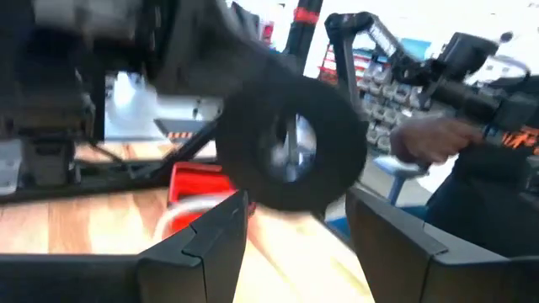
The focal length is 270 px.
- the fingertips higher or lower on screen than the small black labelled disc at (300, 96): lower
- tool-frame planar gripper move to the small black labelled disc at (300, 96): right by 0.2 centimeters, up by 3.8 centimeters
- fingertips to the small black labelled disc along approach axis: 2.3 centimeters
